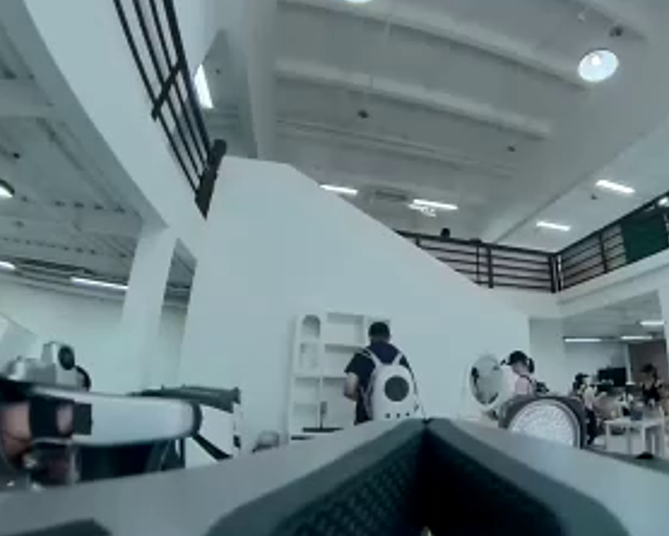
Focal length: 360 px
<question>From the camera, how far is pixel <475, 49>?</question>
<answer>~497.5 cm</answer>
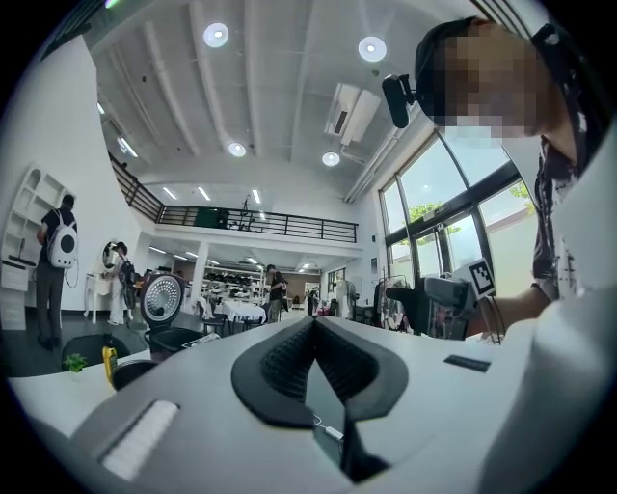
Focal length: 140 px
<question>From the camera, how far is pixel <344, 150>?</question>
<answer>~446.6 cm</answer>
